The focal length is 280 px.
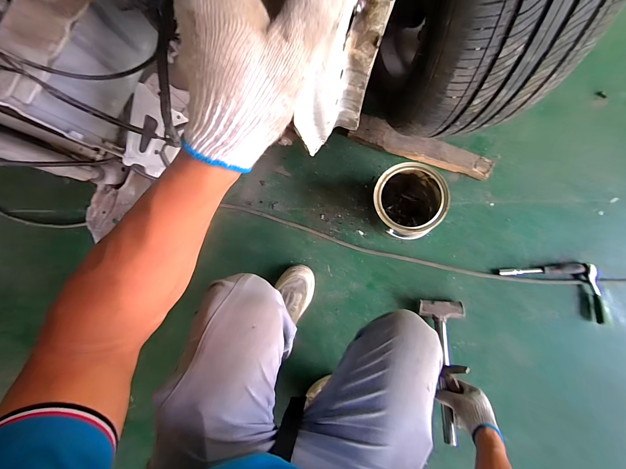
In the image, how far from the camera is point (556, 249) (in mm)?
708

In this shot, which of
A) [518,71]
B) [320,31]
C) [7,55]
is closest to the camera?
[320,31]

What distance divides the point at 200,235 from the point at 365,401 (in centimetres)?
38.6

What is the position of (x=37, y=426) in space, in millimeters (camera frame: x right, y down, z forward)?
(-179, 125, 180)

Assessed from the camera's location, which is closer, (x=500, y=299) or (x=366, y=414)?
(x=366, y=414)

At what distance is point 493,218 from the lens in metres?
0.748

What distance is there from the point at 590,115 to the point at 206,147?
102.3 centimetres

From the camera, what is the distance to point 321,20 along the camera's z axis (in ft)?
0.526

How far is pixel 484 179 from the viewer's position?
740mm

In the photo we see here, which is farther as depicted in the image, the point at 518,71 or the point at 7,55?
the point at 518,71

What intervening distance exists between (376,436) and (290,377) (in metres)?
0.376

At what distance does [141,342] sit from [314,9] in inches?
12.23

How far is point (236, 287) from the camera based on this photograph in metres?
0.347

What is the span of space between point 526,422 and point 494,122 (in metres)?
0.747

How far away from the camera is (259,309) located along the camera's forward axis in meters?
0.333

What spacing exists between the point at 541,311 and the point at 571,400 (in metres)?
0.228

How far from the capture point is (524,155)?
0.823 m

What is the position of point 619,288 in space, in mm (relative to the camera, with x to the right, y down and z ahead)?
(786, 138, 712)

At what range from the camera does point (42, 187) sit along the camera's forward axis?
3.222ft

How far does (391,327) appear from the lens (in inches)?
18.98

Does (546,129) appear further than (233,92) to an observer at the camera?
Yes

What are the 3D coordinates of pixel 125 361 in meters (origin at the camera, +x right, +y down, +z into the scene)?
(-0.170, 0.115, 0.251)

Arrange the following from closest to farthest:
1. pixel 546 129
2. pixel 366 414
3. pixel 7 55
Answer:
1. pixel 7 55
2. pixel 366 414
3. pixel 546 129
